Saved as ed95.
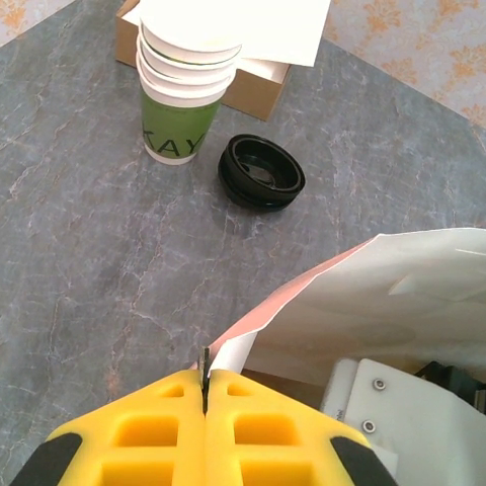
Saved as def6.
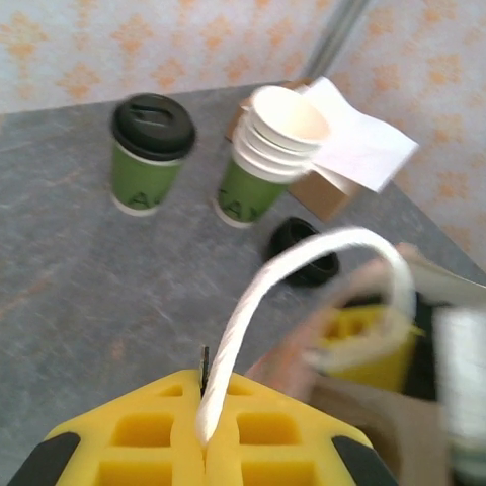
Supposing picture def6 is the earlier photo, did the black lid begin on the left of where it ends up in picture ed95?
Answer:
yes
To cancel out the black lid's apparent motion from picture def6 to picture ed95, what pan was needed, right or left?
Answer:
right
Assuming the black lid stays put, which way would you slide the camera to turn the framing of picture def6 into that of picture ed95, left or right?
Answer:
left
